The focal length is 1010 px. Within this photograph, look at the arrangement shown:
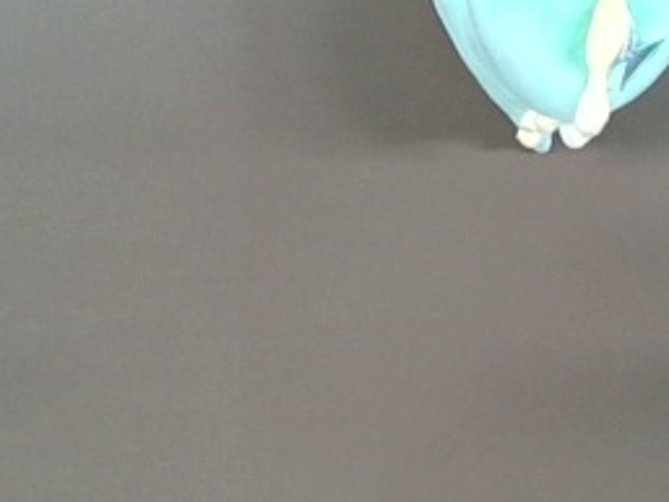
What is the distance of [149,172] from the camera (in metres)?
0.581

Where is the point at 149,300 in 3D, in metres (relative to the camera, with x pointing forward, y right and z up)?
(0.599, -0.107, -0.029)

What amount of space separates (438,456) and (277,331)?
124mm

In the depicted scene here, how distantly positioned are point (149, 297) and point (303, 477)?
14.3 cm

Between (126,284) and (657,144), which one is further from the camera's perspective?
(126,284)

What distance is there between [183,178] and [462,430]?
0.730 ft

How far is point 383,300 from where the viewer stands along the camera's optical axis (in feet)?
1.937

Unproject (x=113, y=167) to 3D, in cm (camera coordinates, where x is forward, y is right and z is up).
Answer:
(58.1, -12.5, 4.7)

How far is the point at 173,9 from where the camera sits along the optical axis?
55.8cm

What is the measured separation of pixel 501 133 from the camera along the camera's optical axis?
0.563 meters

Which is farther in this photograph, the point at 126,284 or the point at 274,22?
the point at 126,284

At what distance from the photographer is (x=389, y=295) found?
589mm

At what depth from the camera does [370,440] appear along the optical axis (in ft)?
2.005

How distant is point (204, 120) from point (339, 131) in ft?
0.250

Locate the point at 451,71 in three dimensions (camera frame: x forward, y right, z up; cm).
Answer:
(55.6, 6.6, 10.0)

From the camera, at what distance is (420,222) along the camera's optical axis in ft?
1.896

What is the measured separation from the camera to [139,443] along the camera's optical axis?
620 millimetres

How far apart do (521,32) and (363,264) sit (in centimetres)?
22.2

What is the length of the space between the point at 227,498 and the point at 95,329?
0.431 feet

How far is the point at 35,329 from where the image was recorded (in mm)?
607
